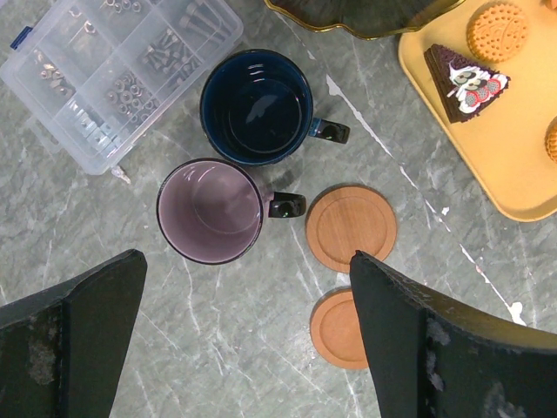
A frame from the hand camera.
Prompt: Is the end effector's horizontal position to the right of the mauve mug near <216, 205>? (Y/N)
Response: Y

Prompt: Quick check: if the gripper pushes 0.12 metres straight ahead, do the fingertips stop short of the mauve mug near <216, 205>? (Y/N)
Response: Y

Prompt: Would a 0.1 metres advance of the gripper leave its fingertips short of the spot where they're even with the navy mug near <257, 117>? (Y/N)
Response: Y

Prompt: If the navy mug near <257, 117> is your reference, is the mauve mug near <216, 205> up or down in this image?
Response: down

